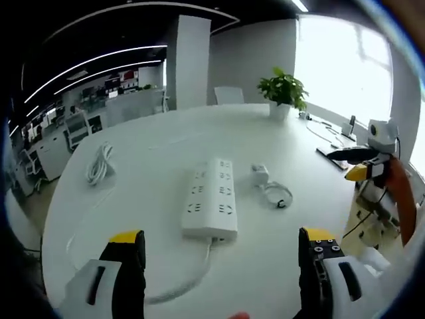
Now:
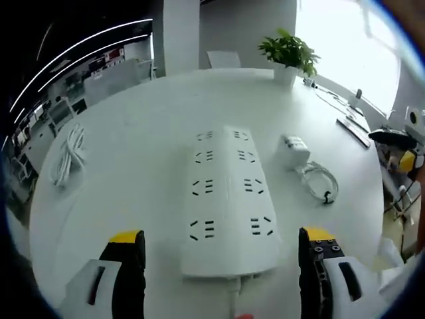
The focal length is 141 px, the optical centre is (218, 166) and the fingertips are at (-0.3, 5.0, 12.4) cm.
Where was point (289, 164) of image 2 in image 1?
[255, 183]
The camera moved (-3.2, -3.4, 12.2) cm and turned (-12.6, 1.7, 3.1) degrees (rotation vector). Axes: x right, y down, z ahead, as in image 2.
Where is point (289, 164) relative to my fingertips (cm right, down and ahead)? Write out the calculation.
Same point in image 1: (255, 183)
Lens distortion: too large to triangulate
Depth by eye ≈ 18.9 cm
Right of the camera ≈ 10.3 cm
Down from the camera ≈ -0.3 cm
Offset = (right, down, depth) - fingertips = (10.3, -0.3, 18.9) - (-0.3, 5.0, 12.4) = (10.6, -5.3, 6.5) cm
Would closing now pinch that exact spot? no
